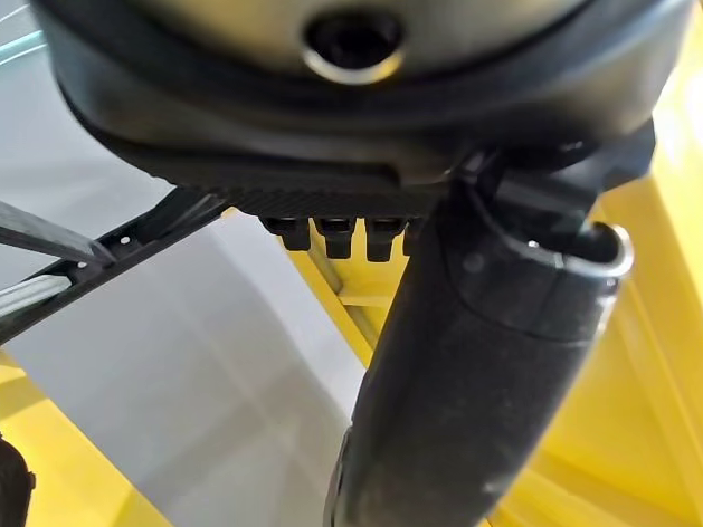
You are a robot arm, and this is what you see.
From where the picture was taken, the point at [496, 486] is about 2.6 in away.
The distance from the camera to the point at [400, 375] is 2.7 in.
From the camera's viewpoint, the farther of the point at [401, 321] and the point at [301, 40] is the point at [401, 321].
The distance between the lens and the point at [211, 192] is 2.8 in.
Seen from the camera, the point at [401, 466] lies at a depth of 2.8 in.
